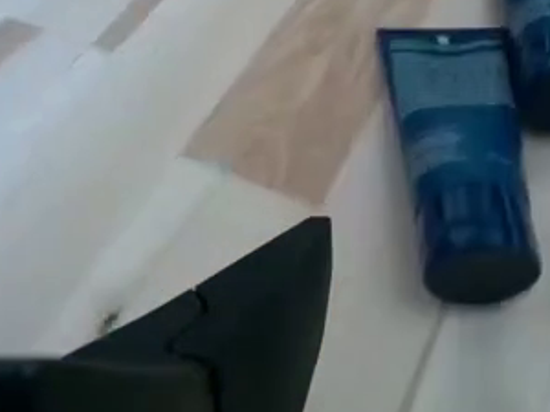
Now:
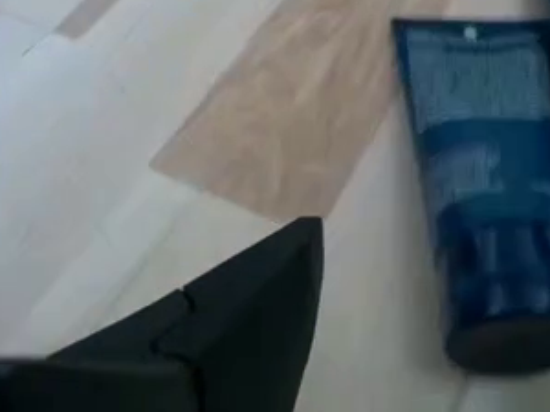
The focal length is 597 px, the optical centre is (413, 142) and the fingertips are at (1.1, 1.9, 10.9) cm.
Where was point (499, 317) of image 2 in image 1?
[462, 252]
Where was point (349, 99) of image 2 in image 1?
[343, 96]
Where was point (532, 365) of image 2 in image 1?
[492, 294]
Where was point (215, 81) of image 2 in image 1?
[232, 83]
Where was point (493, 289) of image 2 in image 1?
[459, 232]
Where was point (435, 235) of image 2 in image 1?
[414, 195]
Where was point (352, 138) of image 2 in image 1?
[347, 126]
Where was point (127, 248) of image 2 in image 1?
[164, 221]
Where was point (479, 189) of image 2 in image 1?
[448, 160]
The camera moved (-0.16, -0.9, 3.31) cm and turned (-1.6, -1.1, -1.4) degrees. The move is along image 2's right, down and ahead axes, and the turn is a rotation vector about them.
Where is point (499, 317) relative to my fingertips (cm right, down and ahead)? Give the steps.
In image 1: (462, 252)
Lens distortion: small
Without the rotation = (462, 252) rotated by (1.6, 1.1, 1.4) degrees = (471, 236)
Disparity in y = 236 − 317 = -81 px
Pixels from centre = 236 − 142 = 94 px
Depth = (focal length × move down − pixels from centre × move ahead) ÷ disparity = (597 × (-0.9) − 94 × 3.31) ÷ (-81) = (-537.3 − 311.14) ÷ (-81) = -848.44 ÷ (-81) = 10.5 cm
Right of the camera = (x − centre x) × depth ÷ focal length = (499 − 413) × 10.5 ÷ 597 = 1.5 cm
Down from the camera = (y − centre y) × depth ÷ focal length = (317 − 142) × 10.5 ÷ 597 = 3.1 cm
Offset = (right, down, depth) − fingertips = (1.5, 3.1, 10.5) − (1.1, 1.9, 10.9) = (0.4, 1.2, -0.4) cm
Would the fingertips close on that exact spot? maybe
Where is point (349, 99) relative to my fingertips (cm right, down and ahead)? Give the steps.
In image 1: (343, 96)
Lens distortion: small
Without the rotation = (343, 96) rotated by (1.6, 1.1, 1.4) degrees = (356, 78)
Disparity in y = 78 − 99 = -21 px
Pixels from centre = 78 − 142 = -64 px
Depth = (focal length × move down − pixels from centre × move ahead) ÷ disparity = (597 × (-0.9) − (-64) × 3.31) ÷ (-21) = (-537.3 − (-211.84)) ÷ (-21) = -325.46 ÷ (-21) = 15.5 cm
Right of the camera = (x − centre x) × depth ÷ focal length = (349 − 413) × 15.5 ÷ 597 = -1.7 cm
Down from the camera = (y − centre y) × depth ÷ focal length = (99 − 142) × 15.5 ÷ 597 = -1.1 cm
Offset = (right, down, depth) − fingertips = (-1.7, -1.1, 15.5) − (1.1, 1.9, 10.9) = (-2.8, -3.0, 4.6) cm
Would the fingertips close on that exact spot? no
